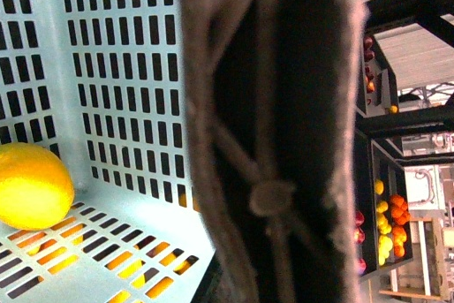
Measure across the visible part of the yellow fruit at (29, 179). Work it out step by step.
Real size ≈ 6.6 cm
Edge pixels: (7, 224), (44, 149)
Apparent size = √((44 - 7)² + (224 - 149)²) = 84 px
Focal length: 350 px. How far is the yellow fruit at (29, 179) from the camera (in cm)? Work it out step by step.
Distance = focal length × real size / apparent size = 350 × 6.6 / 84 = 27.5 cm
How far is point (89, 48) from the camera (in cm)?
30.6
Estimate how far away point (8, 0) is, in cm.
29.0
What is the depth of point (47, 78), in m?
0.328
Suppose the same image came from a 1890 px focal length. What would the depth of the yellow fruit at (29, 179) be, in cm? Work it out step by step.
Distance = focal length × real size / apparent size = 1890 × 6.6 / 84 = 148.5 cm
